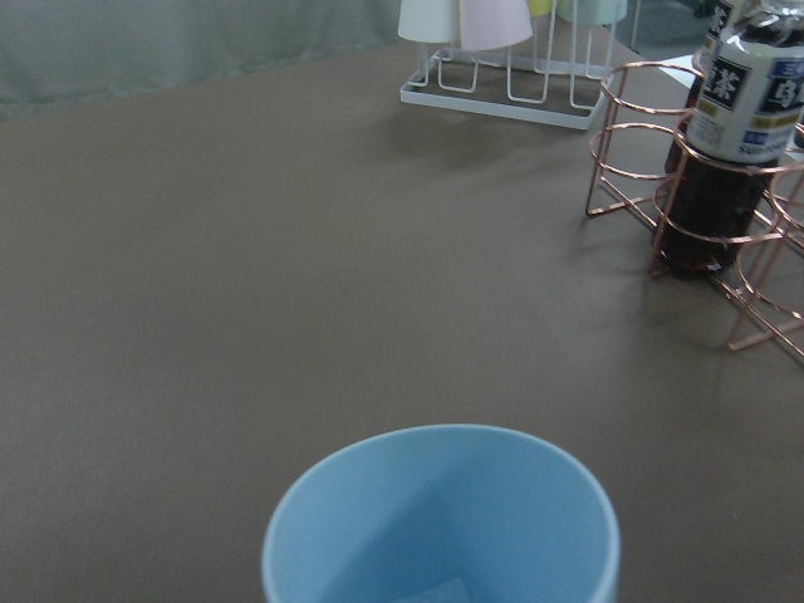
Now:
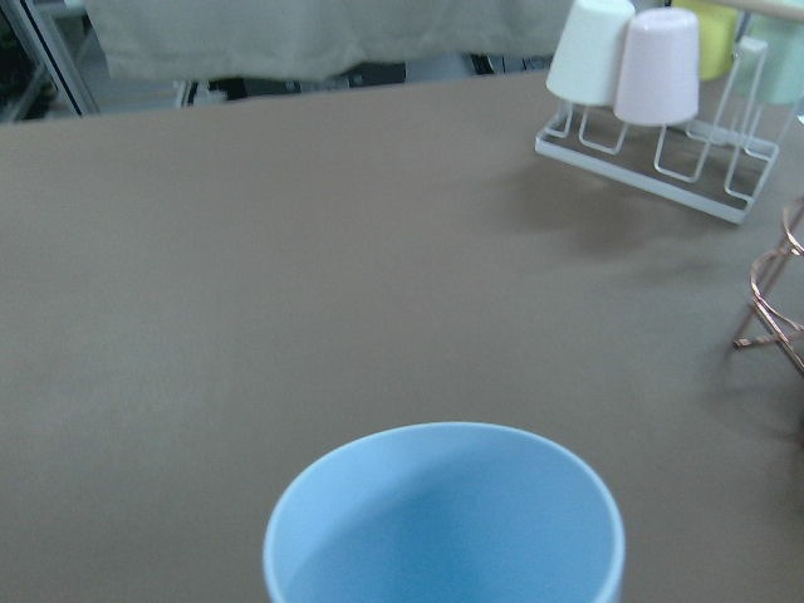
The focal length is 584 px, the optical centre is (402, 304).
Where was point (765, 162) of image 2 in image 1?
[599, 82]
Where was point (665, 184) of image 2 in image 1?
[518, 107]
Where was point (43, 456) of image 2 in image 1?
out of view
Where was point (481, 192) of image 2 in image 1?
[356, 142]
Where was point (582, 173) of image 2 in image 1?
[444, 113]
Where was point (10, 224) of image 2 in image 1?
out of view
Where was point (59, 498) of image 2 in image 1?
out of view
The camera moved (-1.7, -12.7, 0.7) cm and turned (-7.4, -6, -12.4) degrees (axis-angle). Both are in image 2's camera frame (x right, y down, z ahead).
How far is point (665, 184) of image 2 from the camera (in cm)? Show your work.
In image 1: (518, 107)
Lens distortion: small
Corrected for the turn = (518, 107) rotated by (7.4, 6, 12.4) degrees = (643, 51)
Disparity in y = 51 - 184 = -133 px
Pixels from centre = 51 - 304 = -253 px
Depth = (focal length · move down - pixels from centre · move ahead) / disparity = (584 · (-12.7) - (-253) · 0.7) / (-133) = (-7416.8 - (-177.1)) / (-133) = -7239.7 / (-133) = 54.4 cm
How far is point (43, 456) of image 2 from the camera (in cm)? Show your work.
In image 1: out of view, so can't triangulate
Estimated depth ≈ 40.7 cm
